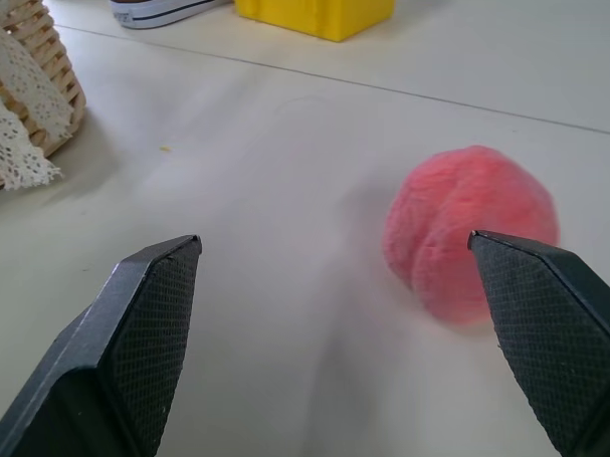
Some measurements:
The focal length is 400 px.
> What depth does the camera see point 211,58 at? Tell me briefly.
Roughly 333 millimetres.
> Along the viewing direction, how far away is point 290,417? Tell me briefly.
The camera is 122 millimetres from point 290,417.
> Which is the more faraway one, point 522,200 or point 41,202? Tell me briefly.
It would be point 41,202.
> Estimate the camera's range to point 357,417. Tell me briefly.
Estimated at 123 millimetres.
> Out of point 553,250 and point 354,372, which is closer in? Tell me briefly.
Point 553,250 is closest.
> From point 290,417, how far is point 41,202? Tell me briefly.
Roughly 179 millimetres in a straight line.
